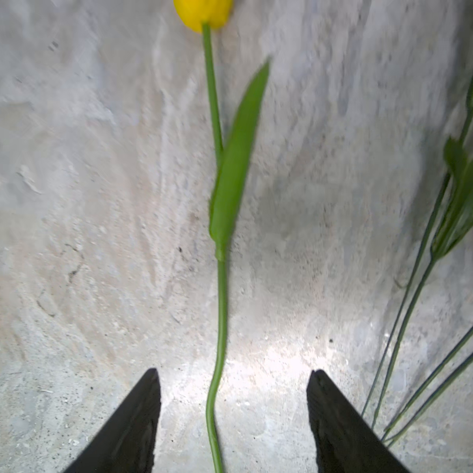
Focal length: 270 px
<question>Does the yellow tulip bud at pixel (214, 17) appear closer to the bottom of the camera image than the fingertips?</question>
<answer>no</answer>
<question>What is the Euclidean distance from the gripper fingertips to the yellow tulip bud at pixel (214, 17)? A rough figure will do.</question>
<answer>18 cm</answer>
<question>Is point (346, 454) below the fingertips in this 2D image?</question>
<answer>yes</answer>
